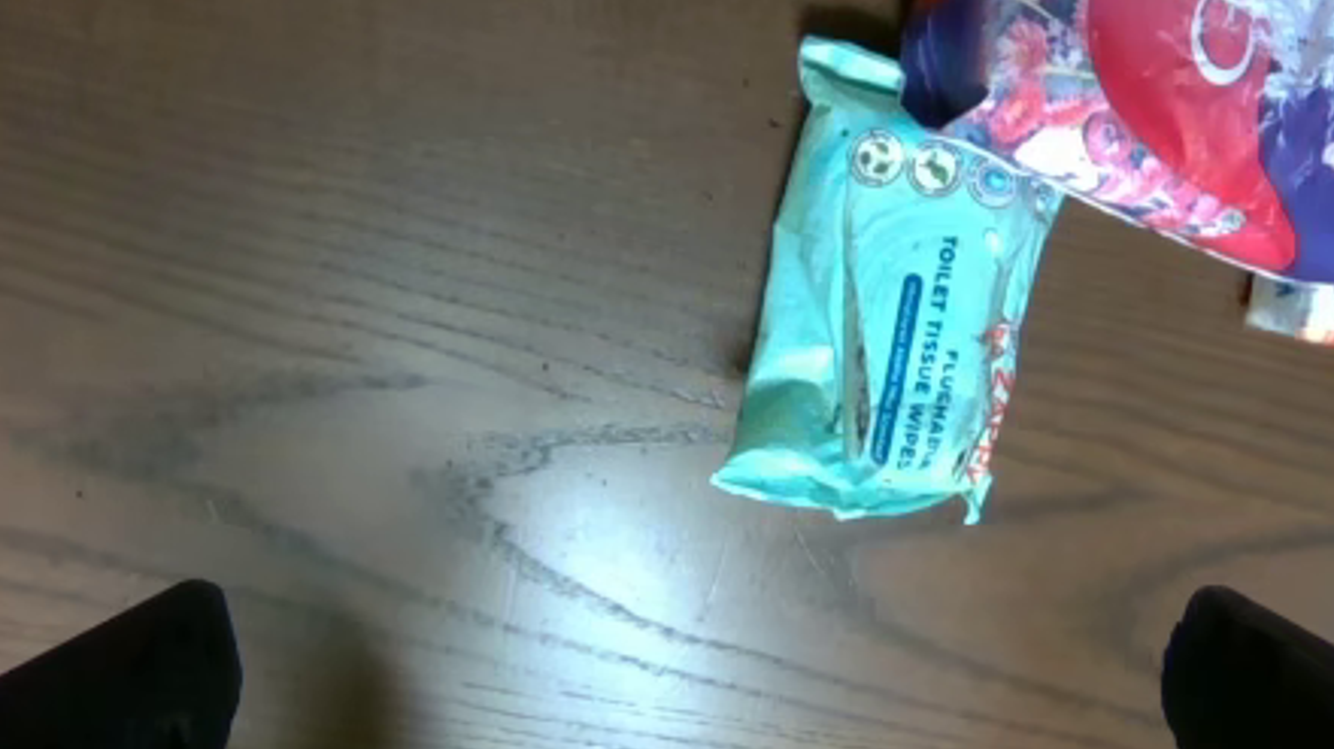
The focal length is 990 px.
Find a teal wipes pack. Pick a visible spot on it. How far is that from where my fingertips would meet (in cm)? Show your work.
Where the fingertips would meet: at (686, 644), depth: about 9.5 cm
Teal wipes pack: at (914, 222), depth: about 24.7 cm
Forward = object depth - fingertip depth = 24.7 - 9.5 = 15.2 cm
Right of the fingertips: about 5.5 cm
Down from the fingertips: about -5.2 cm
Straight-line distance = sqrt(forward^2 + right^2 + down^2) = sqrt(15.2^2 + 5.5^2 + (-5.2)^2) = 17.0 cm
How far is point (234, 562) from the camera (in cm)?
29.5
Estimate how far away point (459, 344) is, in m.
0.281
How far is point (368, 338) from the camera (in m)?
0.279
